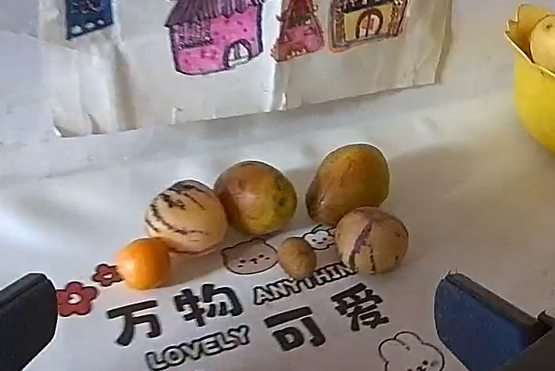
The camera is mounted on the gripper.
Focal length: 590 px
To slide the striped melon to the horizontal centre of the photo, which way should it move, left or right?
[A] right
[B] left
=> [A] right
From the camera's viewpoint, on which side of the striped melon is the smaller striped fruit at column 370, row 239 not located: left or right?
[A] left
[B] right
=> [A] left
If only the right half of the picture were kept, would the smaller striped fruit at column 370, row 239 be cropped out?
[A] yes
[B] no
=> [B] no
